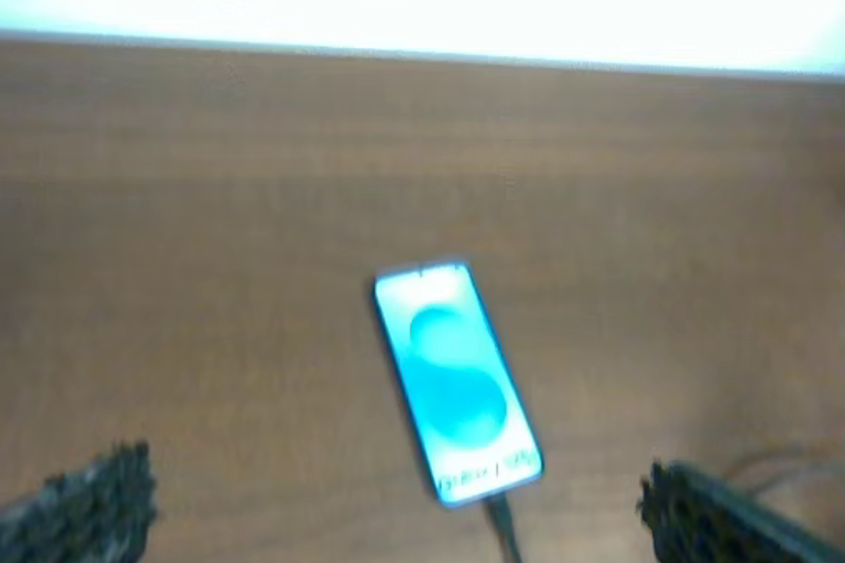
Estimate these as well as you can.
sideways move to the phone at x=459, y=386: 3.3 centimetres to the right
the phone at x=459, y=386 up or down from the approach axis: down
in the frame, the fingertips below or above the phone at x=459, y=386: below
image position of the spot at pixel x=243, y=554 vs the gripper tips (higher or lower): lower
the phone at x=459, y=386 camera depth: 36.1 centimetres
